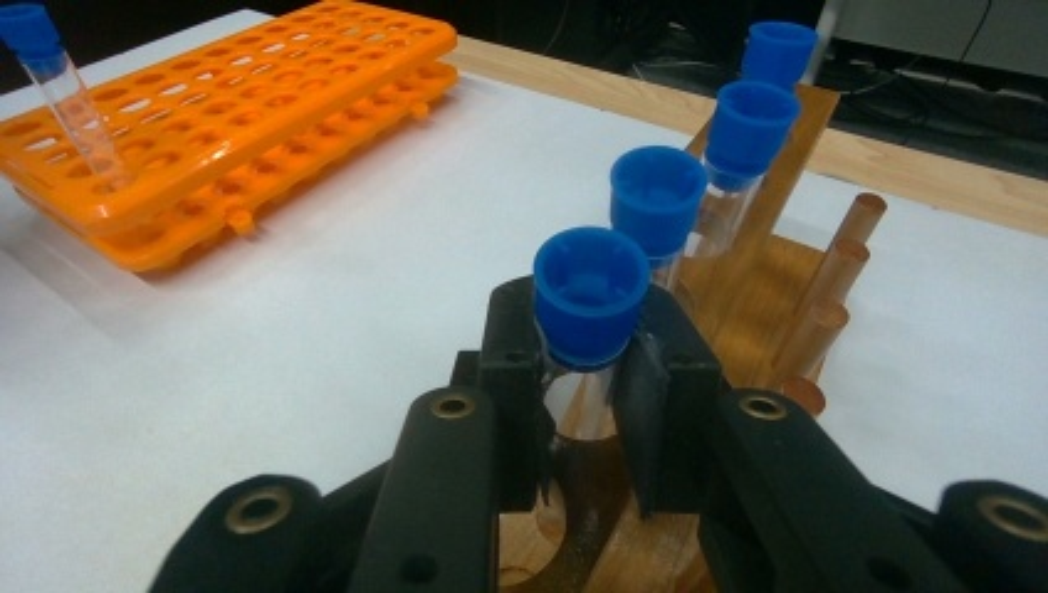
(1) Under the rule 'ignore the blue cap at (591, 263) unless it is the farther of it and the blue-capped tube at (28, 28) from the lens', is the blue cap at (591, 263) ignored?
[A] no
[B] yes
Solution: [B]
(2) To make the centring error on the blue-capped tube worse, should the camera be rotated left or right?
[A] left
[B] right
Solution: [B]
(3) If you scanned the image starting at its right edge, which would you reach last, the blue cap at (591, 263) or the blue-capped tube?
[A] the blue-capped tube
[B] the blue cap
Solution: [A]
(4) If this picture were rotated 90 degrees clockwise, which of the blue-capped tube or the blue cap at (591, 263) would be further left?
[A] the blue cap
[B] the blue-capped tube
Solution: [A]
